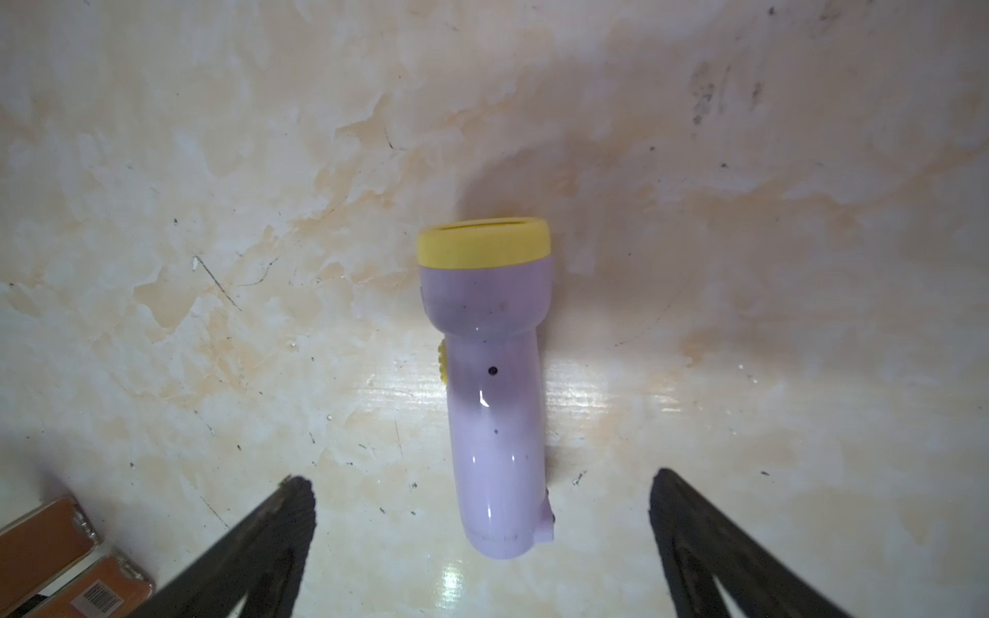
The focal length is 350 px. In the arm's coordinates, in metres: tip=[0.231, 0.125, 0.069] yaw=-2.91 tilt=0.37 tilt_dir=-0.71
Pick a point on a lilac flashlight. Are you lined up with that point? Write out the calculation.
Lilac flashlight: at (493, 386)
Spot straight below the gripper: (501, 439)
Error right in the image ≈ -0.003 m
Error up in the image ≈ 0.018 m
Image right, in the arm's axes = (cos(yaw), sin(yaw)) = (cos(-2.91), sin(-2.91)) = (-0.973, -0.230)
Image up, in the arm's axes = (-sin(yaw), cos(yaw)) = (0.230, -0.973)
Move = error right · image right + error up · image up = -0.003 · (-0.973, -0.230) + 0.018 · (0.230, -0.973) = (0.007, -0.017) m
Goal = tip + move = (0.231, 0.125) + (0.007, -0.017) = (0.238, 0.108) m
Distance to move = √(0.007² + (-0.017)²) = 0.018 m
Lined up (within 0.02 m)? 0.018 < 0.02, so yes
